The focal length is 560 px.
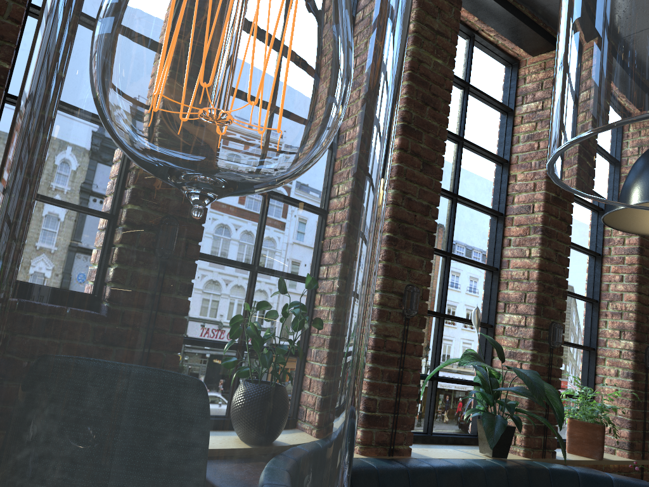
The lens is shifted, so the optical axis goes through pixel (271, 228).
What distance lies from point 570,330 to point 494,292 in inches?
37.4

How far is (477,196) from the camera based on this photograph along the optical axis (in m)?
3.35

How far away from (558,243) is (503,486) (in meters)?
1.45

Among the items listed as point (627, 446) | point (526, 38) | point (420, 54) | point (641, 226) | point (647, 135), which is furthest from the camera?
point (627, 446)

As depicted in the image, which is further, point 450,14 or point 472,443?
point 472,443

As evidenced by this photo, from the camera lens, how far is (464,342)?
321 centimetres

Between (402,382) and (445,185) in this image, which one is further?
(445,185)

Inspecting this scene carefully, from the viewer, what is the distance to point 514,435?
3063 millimetres

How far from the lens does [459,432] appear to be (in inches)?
124

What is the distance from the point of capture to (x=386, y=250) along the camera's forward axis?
249 centimetres

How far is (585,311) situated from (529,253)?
3.75 ft

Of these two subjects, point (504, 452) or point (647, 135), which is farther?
point (504, 452)

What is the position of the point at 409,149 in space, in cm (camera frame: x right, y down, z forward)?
(64, -37, 260)

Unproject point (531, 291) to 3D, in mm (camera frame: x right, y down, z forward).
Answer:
(1479, 354, 3176)

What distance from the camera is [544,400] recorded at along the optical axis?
9.74 ft

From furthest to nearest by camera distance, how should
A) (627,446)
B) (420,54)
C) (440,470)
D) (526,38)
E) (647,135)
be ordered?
1. (627,446)
2. (526,38)
3. (420,54)
4. (440,470)
5. (647,135)

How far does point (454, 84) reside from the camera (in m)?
3.28

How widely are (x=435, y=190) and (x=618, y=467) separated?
2390 mm

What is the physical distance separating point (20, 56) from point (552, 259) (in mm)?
2929

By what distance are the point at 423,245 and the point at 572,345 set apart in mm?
1926

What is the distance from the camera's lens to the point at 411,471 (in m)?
2.27

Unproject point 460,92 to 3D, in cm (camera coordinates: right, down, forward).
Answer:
(112, -81, 331)

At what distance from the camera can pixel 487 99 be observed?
3439mm
